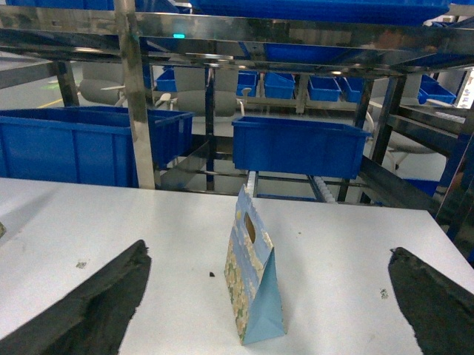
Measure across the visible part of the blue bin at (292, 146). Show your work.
Actual span ≈ 43.9 cm
Edge pixels: (233, 141), (361, 152)
Span in the image = √((361 − 233)² + (152 − 141)²) = 128 px
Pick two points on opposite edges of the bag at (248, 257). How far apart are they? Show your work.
Actual span ≈ 18.3 cm
Edge pixels: (239, 193), (260, 340)
Span in the image = √((260 − 239)² + (340 − 193)²) = 148 px
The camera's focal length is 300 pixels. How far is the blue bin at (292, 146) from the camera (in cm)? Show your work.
Distance = focal length × actual span ÷ span in the image = 300 × 43.9 ÷ 128 = 102.9 cm
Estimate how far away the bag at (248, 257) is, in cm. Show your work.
Distance = focal length × actual span ÷ span in the image = 300 × 18.3 ÷ 148 = 37.1 cm
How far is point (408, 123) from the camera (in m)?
1.002
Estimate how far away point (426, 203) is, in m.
0.737
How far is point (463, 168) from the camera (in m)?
0.596
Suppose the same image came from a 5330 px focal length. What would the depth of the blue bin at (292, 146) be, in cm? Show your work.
Distance = focal length × actual span ÷ span in the image = 5330 × 43.9 ÷ 128 = 1828.0 cm
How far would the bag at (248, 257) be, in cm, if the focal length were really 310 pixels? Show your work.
Distance = focal length × actual span ÷ span in the image = 310 × 18.3 ÷ 148 = 38.3 cm
